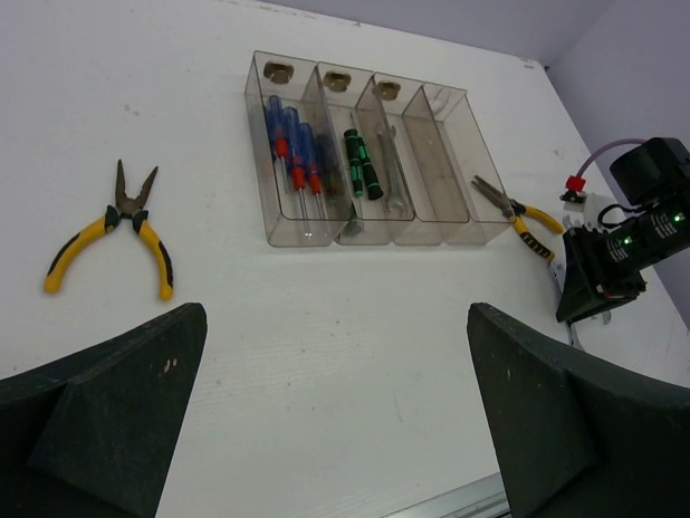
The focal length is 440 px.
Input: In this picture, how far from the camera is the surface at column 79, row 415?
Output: 0.082 m
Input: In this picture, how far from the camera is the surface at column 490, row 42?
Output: 0.835 m
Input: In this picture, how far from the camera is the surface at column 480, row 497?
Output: 0.424 m
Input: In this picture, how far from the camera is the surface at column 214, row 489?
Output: 0.344 m
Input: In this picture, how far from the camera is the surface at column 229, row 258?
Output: 0.439 m
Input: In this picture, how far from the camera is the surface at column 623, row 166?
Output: 0.475 m
